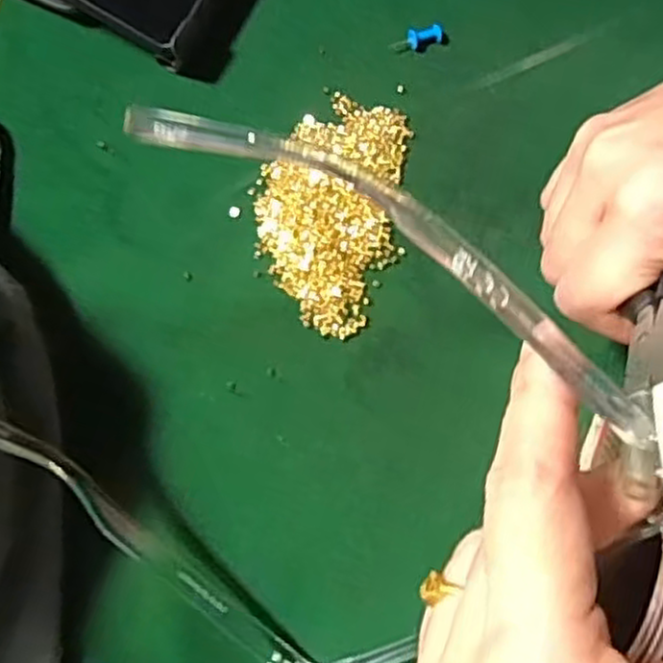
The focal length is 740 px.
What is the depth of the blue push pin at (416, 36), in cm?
30.1
